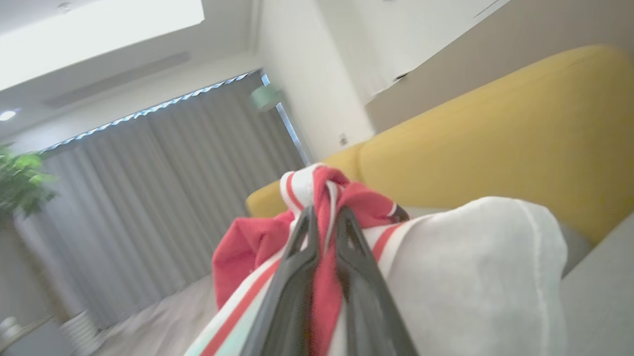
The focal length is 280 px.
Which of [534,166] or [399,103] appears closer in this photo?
[534,166]

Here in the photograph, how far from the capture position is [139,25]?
2.45 meters

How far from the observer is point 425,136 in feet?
3.30

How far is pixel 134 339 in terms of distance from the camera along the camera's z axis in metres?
2.23

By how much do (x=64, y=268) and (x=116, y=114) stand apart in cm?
176.7

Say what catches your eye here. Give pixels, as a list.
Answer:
- garment [474, 272]

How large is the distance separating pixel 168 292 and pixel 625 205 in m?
3.75

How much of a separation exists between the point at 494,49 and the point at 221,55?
3278mm

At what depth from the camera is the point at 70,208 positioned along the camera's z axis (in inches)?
118.63

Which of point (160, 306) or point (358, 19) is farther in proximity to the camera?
point (160, 306)

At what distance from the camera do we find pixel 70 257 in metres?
2.95

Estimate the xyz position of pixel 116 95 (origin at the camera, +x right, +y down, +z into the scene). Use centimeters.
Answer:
(-226.1, -93.7, 320.6)

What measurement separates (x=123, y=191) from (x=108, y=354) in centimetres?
169.5

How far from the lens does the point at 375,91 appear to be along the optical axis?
74.39 inches

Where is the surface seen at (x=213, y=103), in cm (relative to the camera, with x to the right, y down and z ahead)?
(-128.1, -91.7, 352.5)

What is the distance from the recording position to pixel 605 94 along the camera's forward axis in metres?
0.55

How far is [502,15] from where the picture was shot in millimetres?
891

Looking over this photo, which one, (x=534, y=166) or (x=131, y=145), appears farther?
(x=131, y=145)
